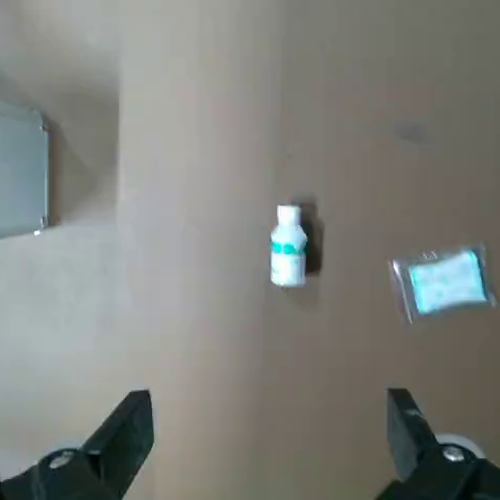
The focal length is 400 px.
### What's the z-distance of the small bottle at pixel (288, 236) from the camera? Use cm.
50.2

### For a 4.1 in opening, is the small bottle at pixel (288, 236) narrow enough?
Yes.

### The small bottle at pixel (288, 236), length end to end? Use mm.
102

